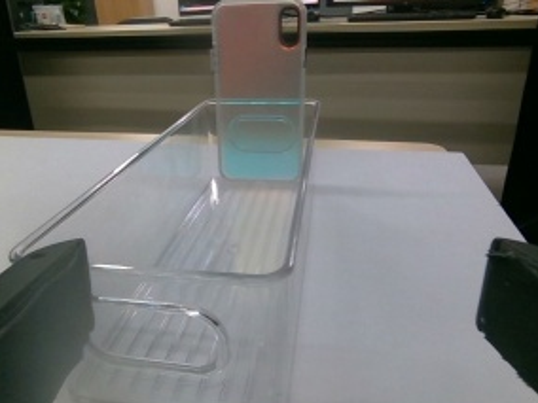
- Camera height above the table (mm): 150
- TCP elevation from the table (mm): 89
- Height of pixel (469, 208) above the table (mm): 0
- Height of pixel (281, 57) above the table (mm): 104
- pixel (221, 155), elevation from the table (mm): 24
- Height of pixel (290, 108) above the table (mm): 65
